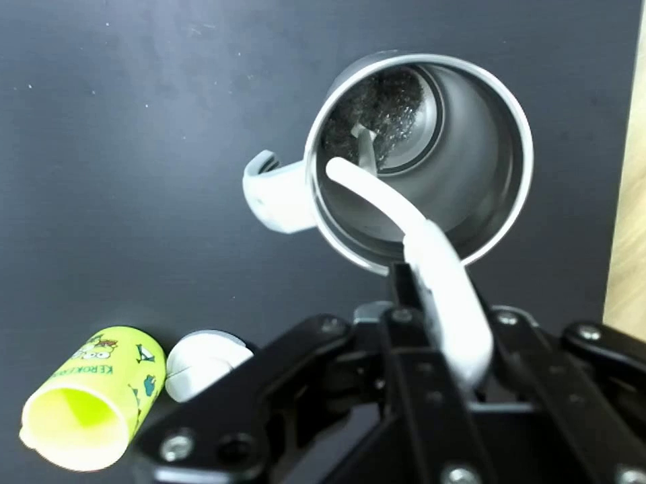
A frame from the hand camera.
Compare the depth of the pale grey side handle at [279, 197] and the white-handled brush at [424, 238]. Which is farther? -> The pale grey side handle.
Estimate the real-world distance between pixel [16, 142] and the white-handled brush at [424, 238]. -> 40.4 centimeters.
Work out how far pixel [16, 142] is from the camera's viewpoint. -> 42.6 centimeters.
